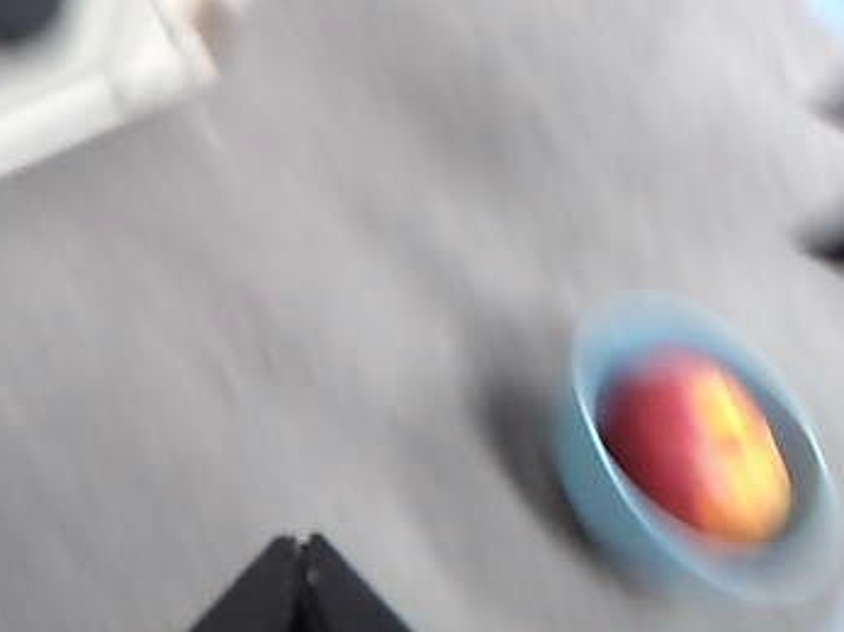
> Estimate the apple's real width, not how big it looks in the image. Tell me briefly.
Somewhere near 60 mm.
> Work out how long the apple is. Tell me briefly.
I'd say 85 mm.
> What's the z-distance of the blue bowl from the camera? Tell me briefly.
I'd say 440 mm.
